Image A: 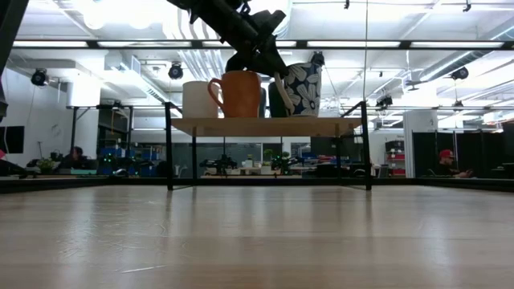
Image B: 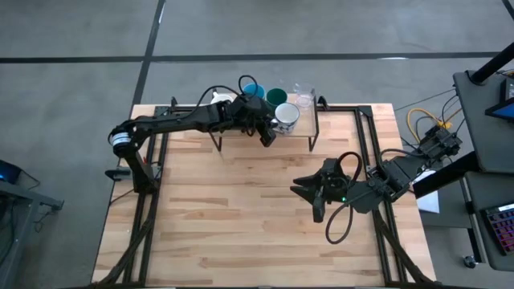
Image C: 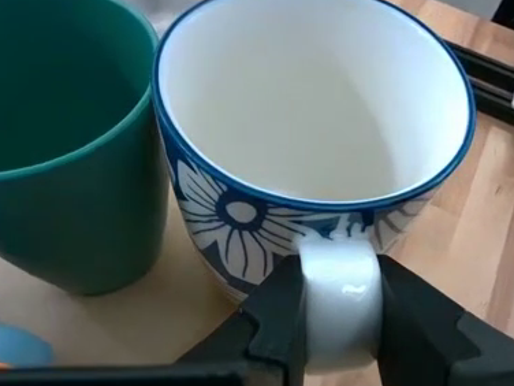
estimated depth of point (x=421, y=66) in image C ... 13.6 cm.
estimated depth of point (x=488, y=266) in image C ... 37.2 cm.
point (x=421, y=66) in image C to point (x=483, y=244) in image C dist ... 30.5 cm.
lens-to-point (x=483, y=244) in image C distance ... 38.5 cm.
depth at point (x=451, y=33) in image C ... 56.3 cm.
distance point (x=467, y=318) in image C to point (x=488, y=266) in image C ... 35.0 cm.
